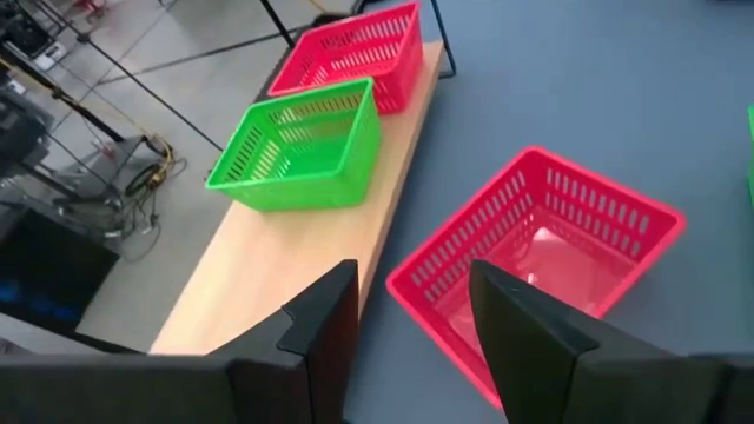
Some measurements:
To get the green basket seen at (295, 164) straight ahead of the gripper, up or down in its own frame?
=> The gripper should go down.
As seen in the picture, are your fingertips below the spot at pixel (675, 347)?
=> No.
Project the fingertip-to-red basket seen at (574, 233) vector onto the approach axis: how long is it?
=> I'd say 6.9 inches.
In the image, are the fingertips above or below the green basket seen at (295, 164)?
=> In the image, the fingertips are below the green basket seen at (295, 164).
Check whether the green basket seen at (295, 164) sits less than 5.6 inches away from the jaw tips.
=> No.
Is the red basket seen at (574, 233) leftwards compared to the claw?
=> No.
